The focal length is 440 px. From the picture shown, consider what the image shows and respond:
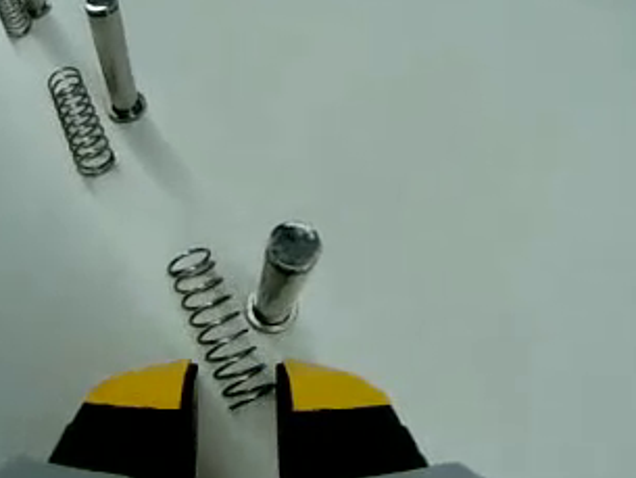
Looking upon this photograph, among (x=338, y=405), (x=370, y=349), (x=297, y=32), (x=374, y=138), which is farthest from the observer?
(x=297, y=32)

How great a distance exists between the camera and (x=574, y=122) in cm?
21.6

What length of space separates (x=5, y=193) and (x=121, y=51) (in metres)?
0.075

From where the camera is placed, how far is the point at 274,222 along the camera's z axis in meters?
0.159

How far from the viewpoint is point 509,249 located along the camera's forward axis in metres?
0.173

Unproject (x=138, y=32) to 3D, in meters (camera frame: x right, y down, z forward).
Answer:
(-0.087, -0.101, 0.187)

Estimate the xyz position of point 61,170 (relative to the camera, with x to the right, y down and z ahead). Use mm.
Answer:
(-100, -24, 151)

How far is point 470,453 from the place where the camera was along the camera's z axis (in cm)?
13.7

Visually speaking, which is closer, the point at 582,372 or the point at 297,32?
the point at 582,372

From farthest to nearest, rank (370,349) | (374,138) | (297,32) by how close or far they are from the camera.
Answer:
(297,32) > (374,138) > (370,349)

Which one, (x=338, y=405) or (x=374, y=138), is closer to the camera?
(x=338, y=405)

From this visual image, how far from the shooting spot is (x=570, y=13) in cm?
27.3

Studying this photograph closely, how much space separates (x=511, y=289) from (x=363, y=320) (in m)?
0.064

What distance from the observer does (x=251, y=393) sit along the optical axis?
5.27 inches

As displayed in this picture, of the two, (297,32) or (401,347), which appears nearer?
(401,347)

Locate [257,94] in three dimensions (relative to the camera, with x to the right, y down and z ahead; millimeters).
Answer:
(-26, -62, 182)

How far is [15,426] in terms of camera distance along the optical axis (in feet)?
0.365

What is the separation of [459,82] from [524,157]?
51 millimetres

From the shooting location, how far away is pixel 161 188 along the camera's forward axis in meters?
0.156

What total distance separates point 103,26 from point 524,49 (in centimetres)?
23.8

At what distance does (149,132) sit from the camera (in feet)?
0.541

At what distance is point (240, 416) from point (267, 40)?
167mm

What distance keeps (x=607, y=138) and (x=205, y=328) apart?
0.238 meters
